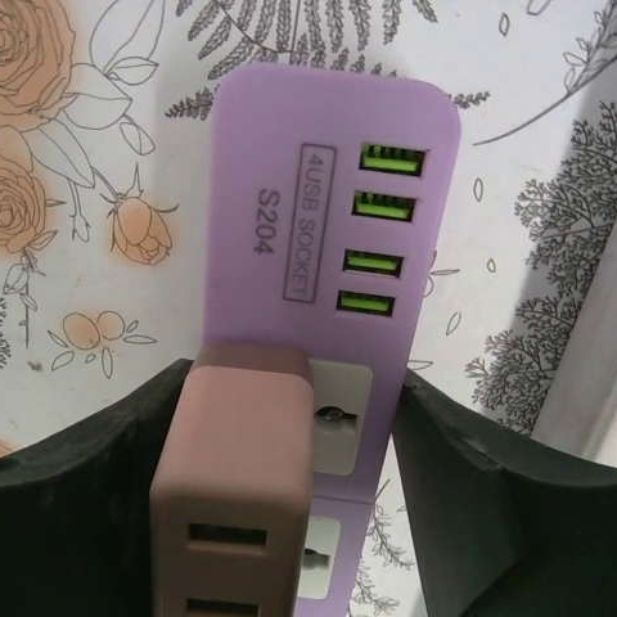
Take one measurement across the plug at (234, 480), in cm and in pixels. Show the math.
True span ~ 2.5 cm
Opposite edges: (153, 479), (311, 481)
Span in pixels = sqrt((311 - 153)**2 + (481 - 479)**2) = 158 px
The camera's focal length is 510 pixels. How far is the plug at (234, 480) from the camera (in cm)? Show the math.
Distance = focal length * true span / span in pixels = 510 * 2.5 / 158 = 8.1 cm
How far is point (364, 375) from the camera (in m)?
0.119
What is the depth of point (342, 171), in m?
0.100
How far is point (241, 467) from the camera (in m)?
0.080
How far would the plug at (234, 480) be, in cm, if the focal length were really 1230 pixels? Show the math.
Distance = focal length * true span / span in pixels = 1230 * 2.5 / 158 = 19.5 cm
